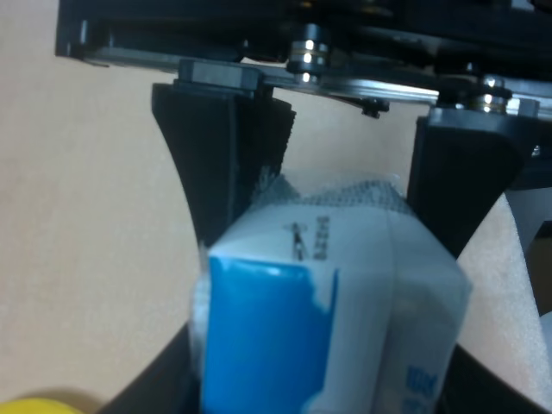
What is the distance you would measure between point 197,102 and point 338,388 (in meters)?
0.061

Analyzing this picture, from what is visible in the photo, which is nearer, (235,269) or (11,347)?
(235,269)

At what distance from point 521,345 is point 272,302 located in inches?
11.89

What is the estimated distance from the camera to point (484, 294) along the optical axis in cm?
34.2

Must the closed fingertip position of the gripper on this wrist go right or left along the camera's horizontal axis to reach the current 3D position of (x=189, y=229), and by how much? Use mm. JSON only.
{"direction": "left", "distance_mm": 73}

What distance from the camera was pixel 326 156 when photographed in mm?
409

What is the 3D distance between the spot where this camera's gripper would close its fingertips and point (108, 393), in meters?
0.255

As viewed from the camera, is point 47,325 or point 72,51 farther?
point 47,325

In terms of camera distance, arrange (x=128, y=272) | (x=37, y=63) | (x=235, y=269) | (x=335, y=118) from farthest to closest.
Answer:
(x=37, y=63) > (x=335, y=118) > (x=128, y=272) > (x=235, y=269)

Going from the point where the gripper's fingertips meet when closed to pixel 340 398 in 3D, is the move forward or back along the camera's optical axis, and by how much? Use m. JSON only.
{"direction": "back", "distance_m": 0.048}

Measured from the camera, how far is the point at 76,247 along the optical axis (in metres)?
0.400

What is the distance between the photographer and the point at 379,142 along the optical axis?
0.411 meters

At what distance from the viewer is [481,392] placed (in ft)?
0.251

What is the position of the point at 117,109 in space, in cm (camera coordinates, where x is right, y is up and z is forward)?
(-14.6, 9.0, 47.2)

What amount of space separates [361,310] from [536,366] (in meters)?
0.297

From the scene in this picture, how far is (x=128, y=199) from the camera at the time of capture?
1.374 feet

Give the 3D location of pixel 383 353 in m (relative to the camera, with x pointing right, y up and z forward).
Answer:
(0.015, -0.020, 0.075)

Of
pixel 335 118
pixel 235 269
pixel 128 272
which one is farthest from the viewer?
pixel 335 118

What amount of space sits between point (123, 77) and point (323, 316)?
468 mm

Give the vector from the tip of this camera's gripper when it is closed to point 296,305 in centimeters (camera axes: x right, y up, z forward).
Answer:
(-0.1, 1.7, -5.3)

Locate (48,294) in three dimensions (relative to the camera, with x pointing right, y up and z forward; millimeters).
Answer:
(-167, -61, 380)

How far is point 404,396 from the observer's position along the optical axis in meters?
0.077

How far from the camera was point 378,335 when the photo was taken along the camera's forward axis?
0.073 meters

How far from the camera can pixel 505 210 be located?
37.1 cm

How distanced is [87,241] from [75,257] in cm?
1.5

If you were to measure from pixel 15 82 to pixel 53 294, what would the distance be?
23.9 centimetres

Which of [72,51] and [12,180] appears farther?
[12,180]
